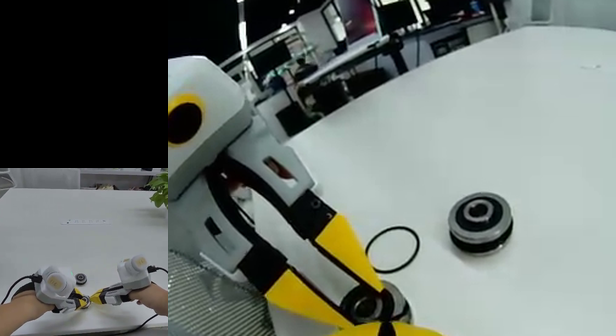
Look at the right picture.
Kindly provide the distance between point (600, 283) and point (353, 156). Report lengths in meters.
0.31 meters
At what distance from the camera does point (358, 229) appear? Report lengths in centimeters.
22 centimeters
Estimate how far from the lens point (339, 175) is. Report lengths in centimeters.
31 centimeters
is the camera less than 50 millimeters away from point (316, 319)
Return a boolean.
false
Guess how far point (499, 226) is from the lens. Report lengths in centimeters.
14 centimeters
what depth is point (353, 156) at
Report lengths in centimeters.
34 centimeters
